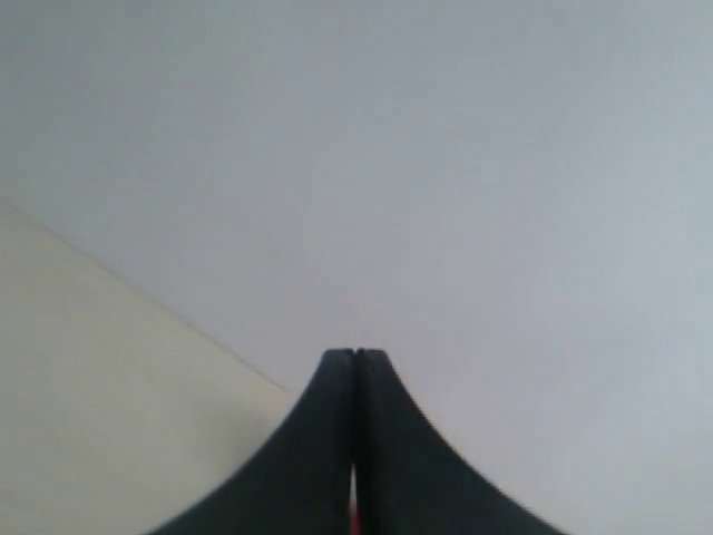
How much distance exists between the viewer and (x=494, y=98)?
24.56 inches

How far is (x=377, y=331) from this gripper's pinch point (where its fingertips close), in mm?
579

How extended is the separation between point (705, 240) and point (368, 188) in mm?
418

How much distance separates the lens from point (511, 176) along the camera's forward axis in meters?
0.648

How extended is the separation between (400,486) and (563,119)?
63.3cm

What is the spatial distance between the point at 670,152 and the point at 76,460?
67.2cm

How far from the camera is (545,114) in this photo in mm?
630

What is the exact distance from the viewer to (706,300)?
0.697 metres

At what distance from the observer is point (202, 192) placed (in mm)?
640

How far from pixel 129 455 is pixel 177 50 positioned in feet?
1.346

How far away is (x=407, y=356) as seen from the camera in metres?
0.703

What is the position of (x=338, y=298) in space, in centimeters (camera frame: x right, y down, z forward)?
(-2.1, 6.8, 68.0)

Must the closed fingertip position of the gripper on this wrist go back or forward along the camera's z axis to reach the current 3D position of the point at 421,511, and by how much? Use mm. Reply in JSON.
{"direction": "back", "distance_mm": 57}

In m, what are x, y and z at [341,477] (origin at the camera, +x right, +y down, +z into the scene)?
(-0.002, 0.031, 0.074)

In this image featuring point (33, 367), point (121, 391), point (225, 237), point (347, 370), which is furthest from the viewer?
point (225, 237)

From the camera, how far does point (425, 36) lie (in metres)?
0.605

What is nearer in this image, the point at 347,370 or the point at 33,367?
the point at 347,370

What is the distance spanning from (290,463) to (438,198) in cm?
59.3

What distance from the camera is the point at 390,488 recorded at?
69 mm

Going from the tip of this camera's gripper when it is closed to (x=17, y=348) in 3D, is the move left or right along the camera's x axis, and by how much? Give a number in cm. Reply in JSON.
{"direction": "left", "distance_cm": 27.6}

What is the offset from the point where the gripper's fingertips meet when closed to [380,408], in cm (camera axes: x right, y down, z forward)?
(0.3, -0.5, -3.0)

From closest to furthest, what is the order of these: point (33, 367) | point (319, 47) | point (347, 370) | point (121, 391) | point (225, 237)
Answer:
point (347, 370)
point (33, 367)
point (121, 391)
point (319, 47)
point (225, 237)

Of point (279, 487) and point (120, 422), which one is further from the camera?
point (120, 422)

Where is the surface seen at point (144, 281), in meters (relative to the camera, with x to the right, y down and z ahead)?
(-0.255, 0.046, 0.666)

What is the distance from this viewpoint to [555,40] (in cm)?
61.0

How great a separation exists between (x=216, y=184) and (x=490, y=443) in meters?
0.491
